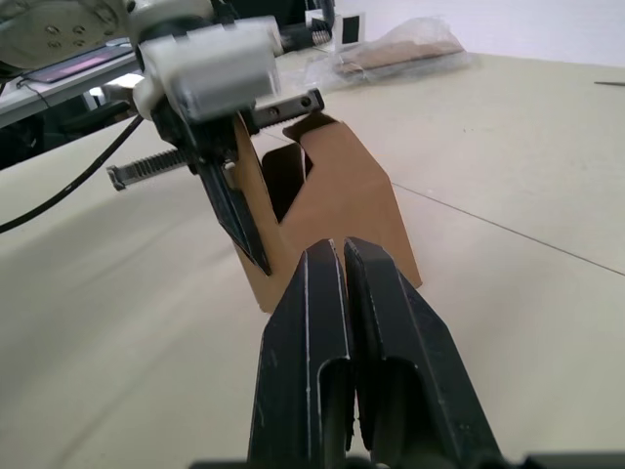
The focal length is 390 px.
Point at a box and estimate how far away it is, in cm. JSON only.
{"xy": [317, 188], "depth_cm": 20.0}
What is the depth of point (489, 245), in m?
0.309
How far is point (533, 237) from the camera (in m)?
0.311
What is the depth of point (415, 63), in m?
0.609
